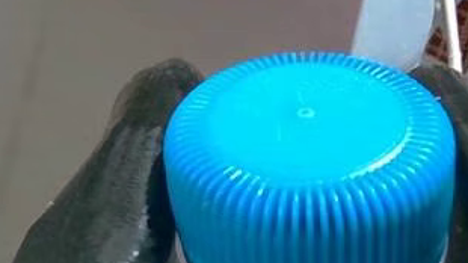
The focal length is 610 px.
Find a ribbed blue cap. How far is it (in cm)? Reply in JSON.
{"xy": [310, 162], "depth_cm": 6.3}
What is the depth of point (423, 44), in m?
0.990
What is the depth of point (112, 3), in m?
0.347
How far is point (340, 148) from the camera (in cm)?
6.5
